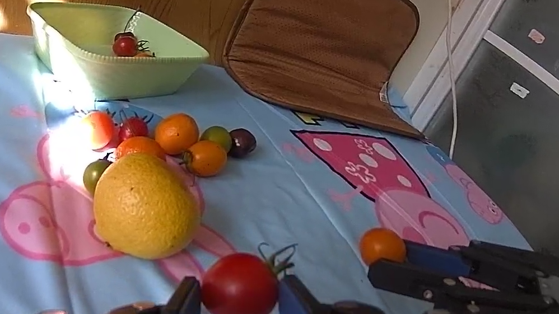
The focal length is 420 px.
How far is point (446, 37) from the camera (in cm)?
79.4
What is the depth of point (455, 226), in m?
0.493
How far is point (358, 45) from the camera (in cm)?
72.0
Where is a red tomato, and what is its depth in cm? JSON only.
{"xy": [239, 287], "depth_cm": 14.5}
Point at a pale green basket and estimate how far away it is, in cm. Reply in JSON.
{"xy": [147, 79], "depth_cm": 40.0}
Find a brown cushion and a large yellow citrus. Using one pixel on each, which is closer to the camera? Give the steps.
Brown cushion: at (320, 40), depth ≈ 67.7 cm
Large yellow citrus: at (147, 206), depth ≈ 22.4 cm
Comparison: 22.4 < 67.7
Answer: large yellow citrus
